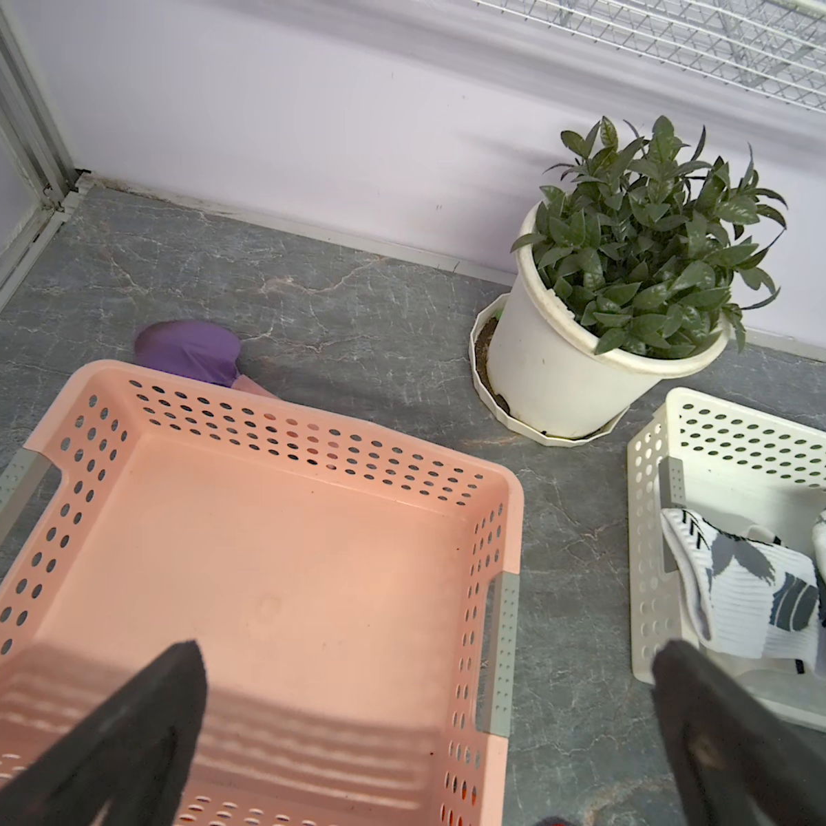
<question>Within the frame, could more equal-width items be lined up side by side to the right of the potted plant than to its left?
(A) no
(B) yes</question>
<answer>A</answer>
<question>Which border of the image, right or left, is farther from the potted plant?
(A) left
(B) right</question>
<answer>A</answer>
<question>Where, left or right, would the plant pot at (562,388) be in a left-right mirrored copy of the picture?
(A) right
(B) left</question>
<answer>B</answer>
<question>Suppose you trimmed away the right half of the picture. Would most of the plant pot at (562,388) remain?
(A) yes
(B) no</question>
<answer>B</answer>
